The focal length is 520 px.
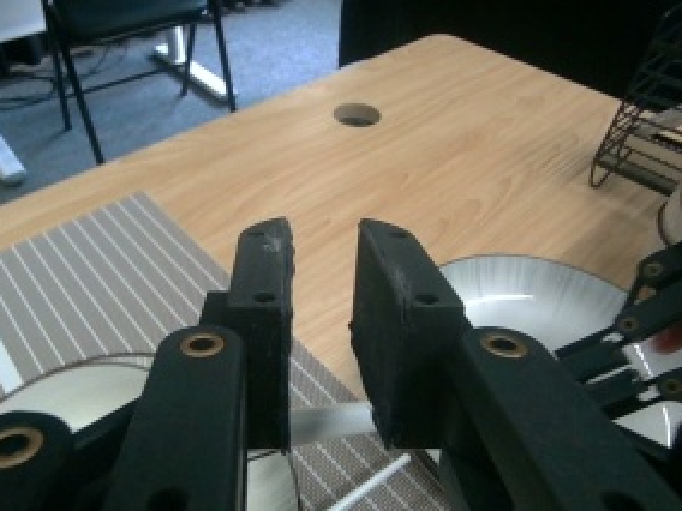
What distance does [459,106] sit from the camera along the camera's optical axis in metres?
0.58

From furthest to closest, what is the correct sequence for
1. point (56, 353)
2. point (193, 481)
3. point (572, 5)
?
1. point (572, 5)
2. point (56, 353)
3. point (193, 481)

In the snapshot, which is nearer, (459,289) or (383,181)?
(459,289)

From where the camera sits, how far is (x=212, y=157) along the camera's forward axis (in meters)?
0.48

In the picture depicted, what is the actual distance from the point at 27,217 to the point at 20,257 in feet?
0.16

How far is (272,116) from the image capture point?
21.25 inches

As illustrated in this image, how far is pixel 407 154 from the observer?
506 millimetres

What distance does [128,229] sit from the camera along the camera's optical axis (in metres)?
0.40

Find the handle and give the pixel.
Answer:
(330, 421)

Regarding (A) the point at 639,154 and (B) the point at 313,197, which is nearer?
(B) the point at 313,197

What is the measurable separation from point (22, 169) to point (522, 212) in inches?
55.32

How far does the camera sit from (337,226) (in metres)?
0.42

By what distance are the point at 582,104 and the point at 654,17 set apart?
2.797 ft

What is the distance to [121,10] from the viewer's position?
1.21m

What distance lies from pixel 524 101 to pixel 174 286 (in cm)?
43.7

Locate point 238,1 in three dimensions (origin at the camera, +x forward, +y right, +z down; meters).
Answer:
(2.293, -0.462, -1.151)

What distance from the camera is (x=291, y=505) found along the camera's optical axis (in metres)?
0.24

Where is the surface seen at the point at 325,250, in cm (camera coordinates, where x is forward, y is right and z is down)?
(40.3, -1.3, -0.4)
